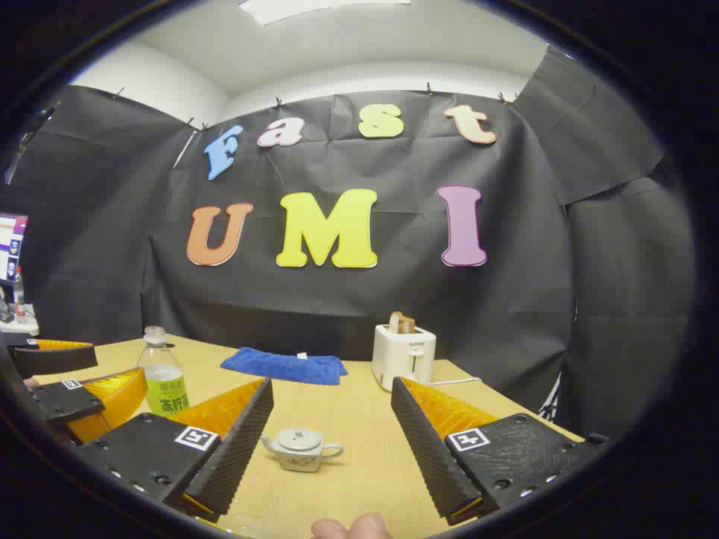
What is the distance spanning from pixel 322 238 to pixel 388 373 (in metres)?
0.543

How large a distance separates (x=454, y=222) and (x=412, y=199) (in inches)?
6.98

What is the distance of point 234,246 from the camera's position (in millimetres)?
848

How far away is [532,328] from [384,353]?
53.1 cm

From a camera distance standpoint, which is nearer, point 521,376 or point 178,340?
point 521,376

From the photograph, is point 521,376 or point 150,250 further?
point 150,250

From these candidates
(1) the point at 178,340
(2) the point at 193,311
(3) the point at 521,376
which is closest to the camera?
(3) the point at 521,376

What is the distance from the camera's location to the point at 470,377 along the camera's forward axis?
569mm

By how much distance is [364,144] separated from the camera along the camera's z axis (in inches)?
34.30

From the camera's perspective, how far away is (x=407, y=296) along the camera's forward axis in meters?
0.754

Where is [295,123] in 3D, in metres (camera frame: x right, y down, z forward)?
(-0.294, -0.830, 0.942)

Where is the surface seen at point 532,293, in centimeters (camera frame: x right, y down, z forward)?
(59.0, 8.3, 65.0)

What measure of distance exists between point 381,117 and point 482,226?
71.2cm

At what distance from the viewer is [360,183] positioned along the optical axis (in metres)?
0.840

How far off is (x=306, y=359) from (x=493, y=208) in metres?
0.855

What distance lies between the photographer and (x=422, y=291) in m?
0.748

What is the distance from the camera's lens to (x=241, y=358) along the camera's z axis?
0.630m

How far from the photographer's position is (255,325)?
2.565 ft

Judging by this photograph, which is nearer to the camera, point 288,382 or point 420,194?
point 288,382

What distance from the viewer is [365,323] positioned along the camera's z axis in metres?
0.761

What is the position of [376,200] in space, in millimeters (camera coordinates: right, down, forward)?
(63, -278, 816)

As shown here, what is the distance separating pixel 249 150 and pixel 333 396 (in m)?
1.200

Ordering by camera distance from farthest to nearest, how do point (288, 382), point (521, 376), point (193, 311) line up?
point (193, 311) → point (521, 376) → point (288, 382)
